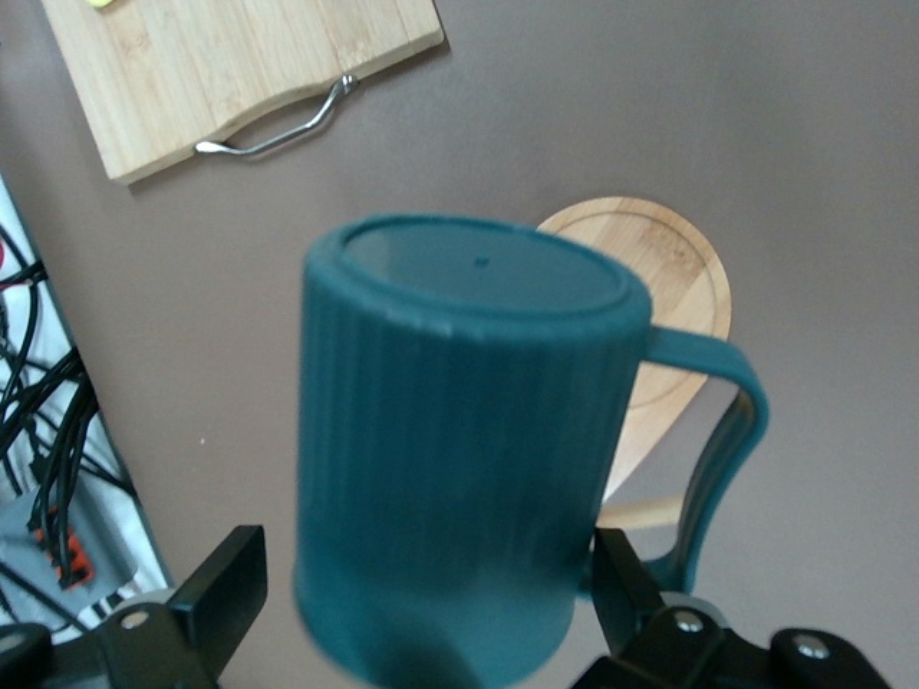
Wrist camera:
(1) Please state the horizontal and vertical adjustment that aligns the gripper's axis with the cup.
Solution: Correction is 1.3 centimetres right and 6.8 centimetres up.
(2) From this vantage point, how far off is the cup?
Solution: Around 10.4 centimetres.
